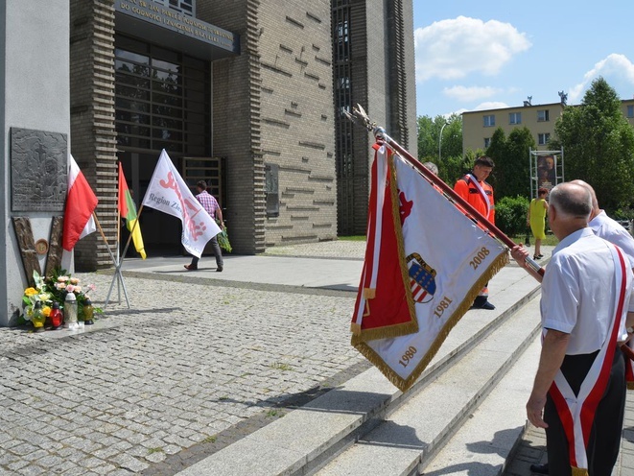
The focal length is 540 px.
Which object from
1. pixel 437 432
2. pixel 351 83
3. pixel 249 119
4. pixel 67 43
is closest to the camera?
pixel 437 432

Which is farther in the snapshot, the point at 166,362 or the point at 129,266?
the point at 129,266

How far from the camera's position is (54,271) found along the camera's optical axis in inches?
278

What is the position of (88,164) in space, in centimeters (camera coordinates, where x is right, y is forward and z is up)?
(-521, 1230, 167)

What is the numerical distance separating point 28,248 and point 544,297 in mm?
6299

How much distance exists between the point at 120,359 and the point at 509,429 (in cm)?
354

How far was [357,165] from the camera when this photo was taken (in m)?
29.9

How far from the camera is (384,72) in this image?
98.7 ft

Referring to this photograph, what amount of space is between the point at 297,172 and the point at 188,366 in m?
16.2

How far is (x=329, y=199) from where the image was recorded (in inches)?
901

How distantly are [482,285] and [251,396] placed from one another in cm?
192

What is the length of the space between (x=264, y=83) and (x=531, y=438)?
54.2 feet

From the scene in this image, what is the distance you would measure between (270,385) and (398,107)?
27.6 meters

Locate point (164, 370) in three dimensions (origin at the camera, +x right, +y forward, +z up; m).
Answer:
(-1.36, 4.82, -1.18)

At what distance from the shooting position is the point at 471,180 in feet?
25.5

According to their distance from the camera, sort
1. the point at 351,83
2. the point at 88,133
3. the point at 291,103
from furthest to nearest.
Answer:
the point at 351,83 → the point at 291,103 → the point at 88,133

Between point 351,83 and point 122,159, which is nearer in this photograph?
point 122,159

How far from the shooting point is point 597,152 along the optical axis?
159ft

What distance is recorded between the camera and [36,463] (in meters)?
3.01

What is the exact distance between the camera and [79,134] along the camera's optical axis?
12403 mm

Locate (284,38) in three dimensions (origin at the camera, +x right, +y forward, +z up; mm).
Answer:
(-1202, 19992, 7313)

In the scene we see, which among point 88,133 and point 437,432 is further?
point 88,133

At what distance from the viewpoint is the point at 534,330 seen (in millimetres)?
7255
